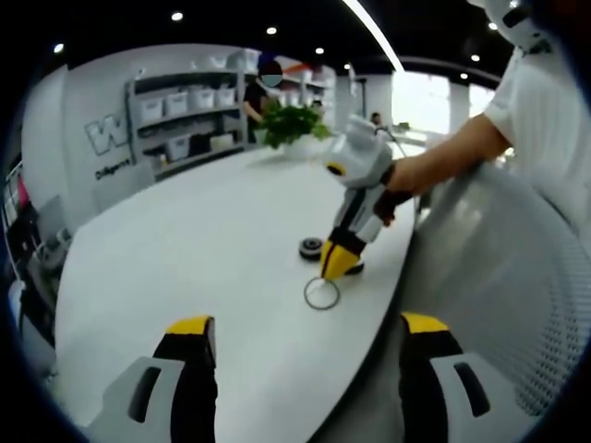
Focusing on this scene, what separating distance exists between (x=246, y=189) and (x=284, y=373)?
546 millimetres

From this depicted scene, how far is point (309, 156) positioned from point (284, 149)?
14.3cm

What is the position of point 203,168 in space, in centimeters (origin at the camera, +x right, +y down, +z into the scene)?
(-57.2, -33.6, 100.6)

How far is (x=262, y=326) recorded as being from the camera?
20.8 centimetres

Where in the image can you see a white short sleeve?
[545, 101]

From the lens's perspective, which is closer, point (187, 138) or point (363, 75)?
point (187, 138)

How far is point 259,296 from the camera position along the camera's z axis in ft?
0.809

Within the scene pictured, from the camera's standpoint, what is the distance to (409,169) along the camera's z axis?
21.5 centimetres

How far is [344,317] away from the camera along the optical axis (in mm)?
212

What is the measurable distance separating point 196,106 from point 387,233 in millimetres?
2286

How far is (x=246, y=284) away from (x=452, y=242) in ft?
0.999

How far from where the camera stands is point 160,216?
490mm

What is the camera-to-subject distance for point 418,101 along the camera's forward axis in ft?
11.217

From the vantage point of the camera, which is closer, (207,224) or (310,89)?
(207,224)

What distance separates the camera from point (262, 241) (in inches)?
14.02

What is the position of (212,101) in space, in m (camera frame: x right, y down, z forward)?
(-1.056, -1.472, 1.810)

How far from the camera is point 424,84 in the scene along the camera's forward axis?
3.113m

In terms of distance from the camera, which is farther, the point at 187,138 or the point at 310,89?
the point at 310,89
